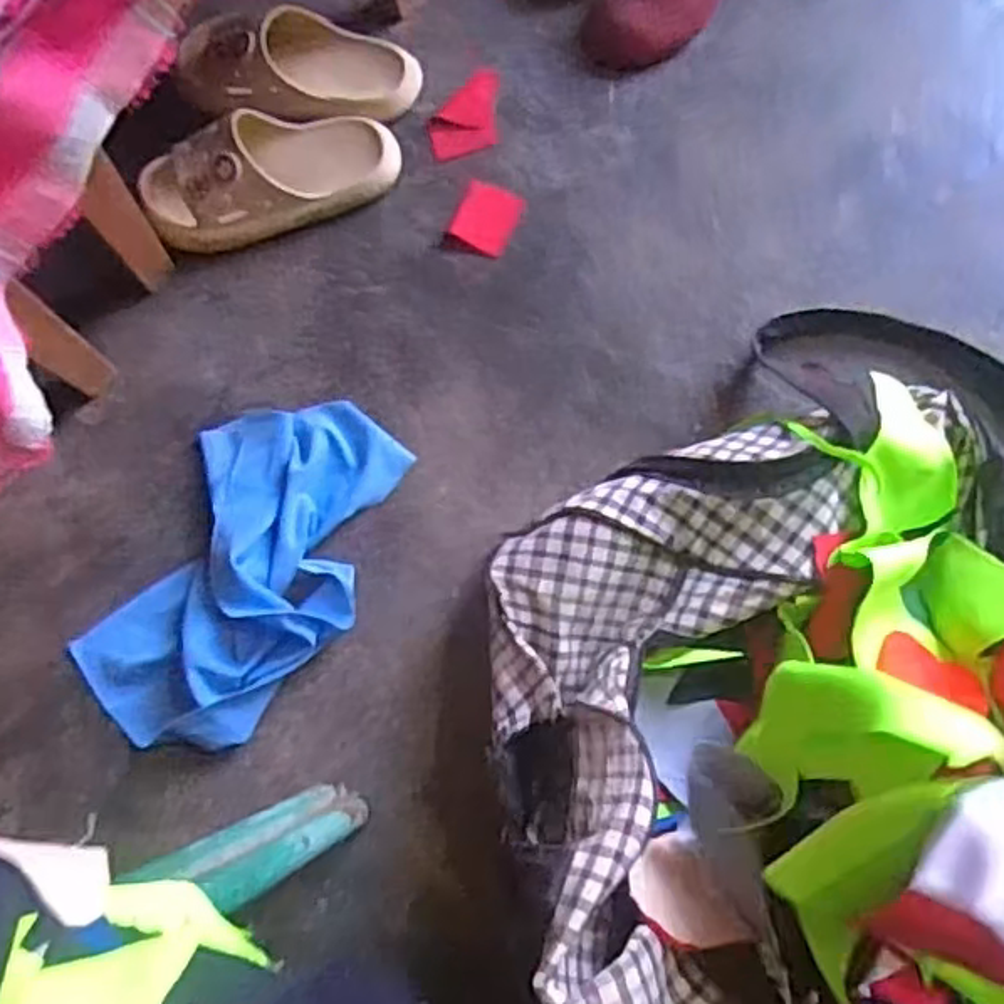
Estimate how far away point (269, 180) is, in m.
0.77
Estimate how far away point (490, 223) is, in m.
0.80
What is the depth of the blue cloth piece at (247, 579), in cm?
70.8
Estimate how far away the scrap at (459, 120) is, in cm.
82.8
